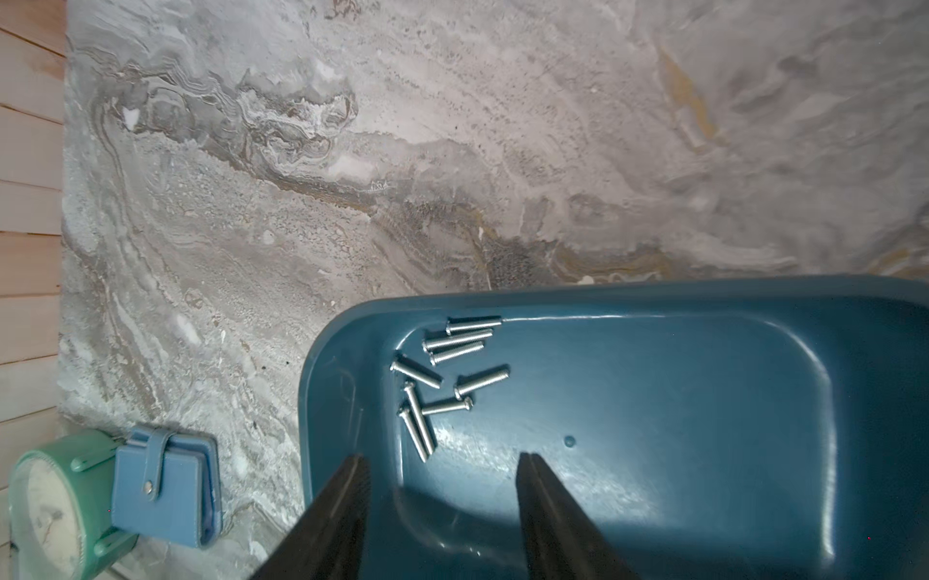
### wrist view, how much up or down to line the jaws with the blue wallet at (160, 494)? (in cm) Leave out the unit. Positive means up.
-18.2

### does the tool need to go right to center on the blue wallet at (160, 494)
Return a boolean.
false

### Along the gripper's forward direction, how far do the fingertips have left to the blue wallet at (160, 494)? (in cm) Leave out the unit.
10.8

